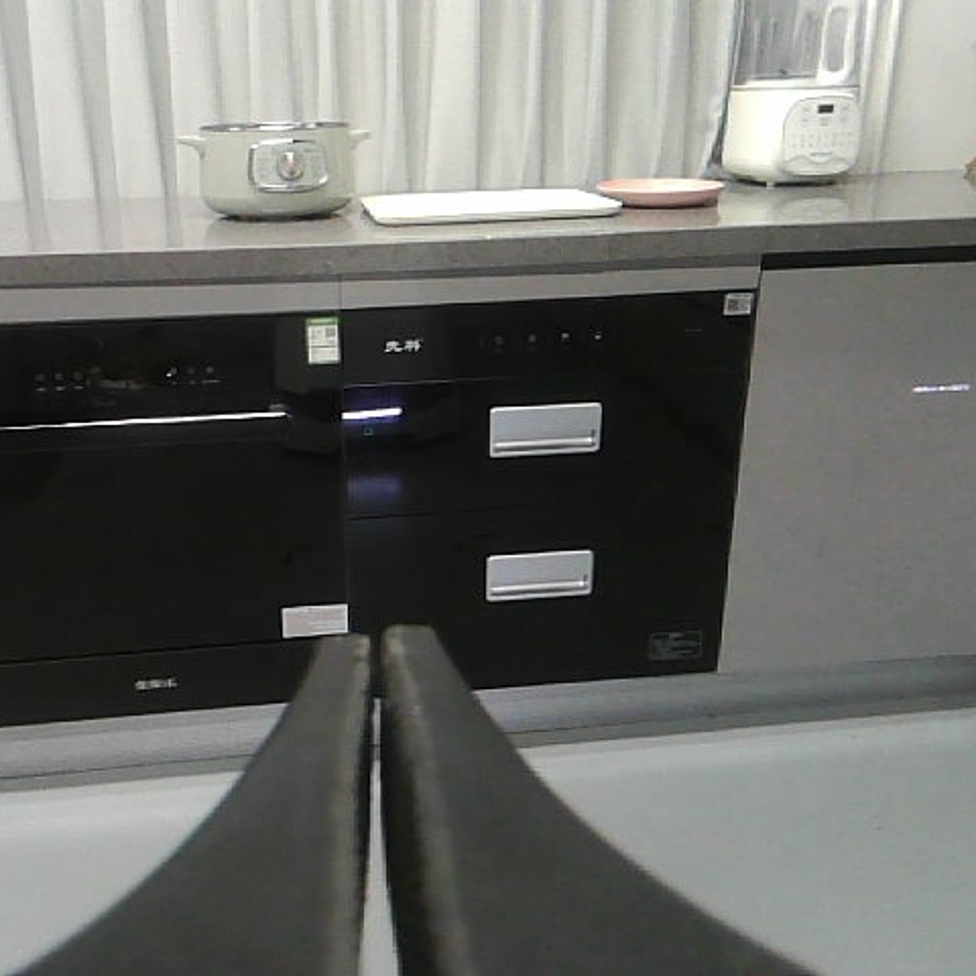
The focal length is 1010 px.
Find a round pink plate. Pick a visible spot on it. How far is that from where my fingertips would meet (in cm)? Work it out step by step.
Where the fingertips would meet: pixel (372, 696), depth ≈ 12.0 cm
Round pink plate: pixel (661, 194), depth ≈ 156.9 cm
Forward = object depth - fingertip depth = 156.9 - 12.0 = 144.9 cm
Right of the fingertips ≈ 45.1 cm
Down from the fingertips ≈ -41.8 cm
Straight-line distance = √(forward² + right² + down²) = √(144.9² + 45.1² + (-41.8)²) = 157.4 cm
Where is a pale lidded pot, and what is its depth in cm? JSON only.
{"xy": [273, 169], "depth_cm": 149.0}
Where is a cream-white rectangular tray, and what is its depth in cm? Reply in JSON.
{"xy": [491, 206], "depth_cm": 159.1}
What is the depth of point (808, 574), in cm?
159.4
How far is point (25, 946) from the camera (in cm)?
128.1
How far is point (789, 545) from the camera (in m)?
1.572
